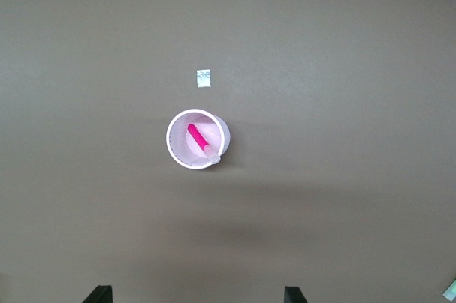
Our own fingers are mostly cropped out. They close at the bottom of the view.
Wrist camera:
What's the distance between the gripper's fingertips and the pink marker? Tell me briefly.
It measures 0.269 metres.
